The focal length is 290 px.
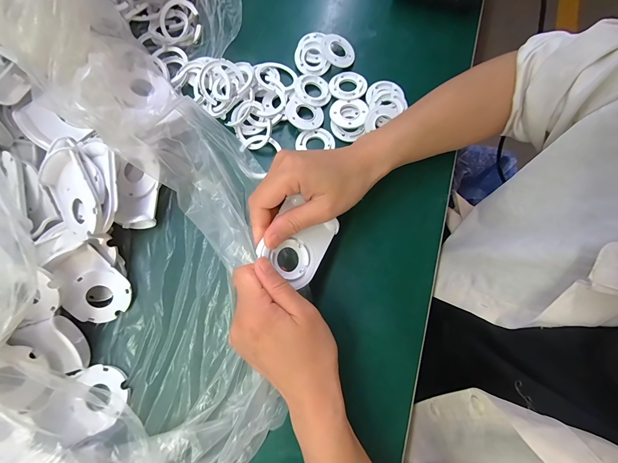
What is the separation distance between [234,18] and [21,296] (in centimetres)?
35.7

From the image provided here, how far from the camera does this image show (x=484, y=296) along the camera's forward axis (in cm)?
29.4

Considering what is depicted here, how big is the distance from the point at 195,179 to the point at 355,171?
186mm

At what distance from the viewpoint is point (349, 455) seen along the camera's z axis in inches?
8.13

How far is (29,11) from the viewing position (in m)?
0.230

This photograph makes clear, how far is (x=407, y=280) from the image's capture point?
29.8cm

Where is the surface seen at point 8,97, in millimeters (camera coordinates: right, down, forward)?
(-293, -131, 282)

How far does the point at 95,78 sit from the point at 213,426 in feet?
1.045

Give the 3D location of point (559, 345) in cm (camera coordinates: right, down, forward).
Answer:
(18.7, 8.5, 21.6)

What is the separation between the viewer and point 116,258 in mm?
296

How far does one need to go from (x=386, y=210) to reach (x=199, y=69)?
10.88 inches

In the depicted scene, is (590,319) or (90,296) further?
(90,296)

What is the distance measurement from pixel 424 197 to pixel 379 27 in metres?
0.243

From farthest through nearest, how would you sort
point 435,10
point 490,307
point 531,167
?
point 435,10 > point 490,307 > point 531,167

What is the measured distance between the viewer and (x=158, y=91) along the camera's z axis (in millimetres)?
324

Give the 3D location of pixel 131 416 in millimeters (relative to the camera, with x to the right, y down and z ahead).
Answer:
(-158, 165, 257)

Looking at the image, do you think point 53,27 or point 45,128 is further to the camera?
point 45,128

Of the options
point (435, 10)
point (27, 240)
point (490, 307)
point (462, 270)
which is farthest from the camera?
point (435, 10)

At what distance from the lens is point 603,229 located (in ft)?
0.644

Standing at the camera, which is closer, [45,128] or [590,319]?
[590,319]

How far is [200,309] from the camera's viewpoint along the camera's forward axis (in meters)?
0.291

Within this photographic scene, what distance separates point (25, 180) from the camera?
0.283 m

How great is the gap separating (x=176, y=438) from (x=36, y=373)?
0.418ft
